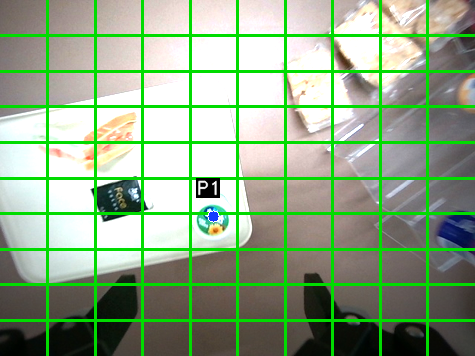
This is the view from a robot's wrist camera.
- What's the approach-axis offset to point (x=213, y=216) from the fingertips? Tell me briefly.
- Only counting the approach direction, point (x=213, y=216) is forward of the fingertip plane by 21.7 centimetres.
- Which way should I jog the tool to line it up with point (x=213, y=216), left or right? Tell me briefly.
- With respect to the fingers, point (x=213, y=216) is located on the left.
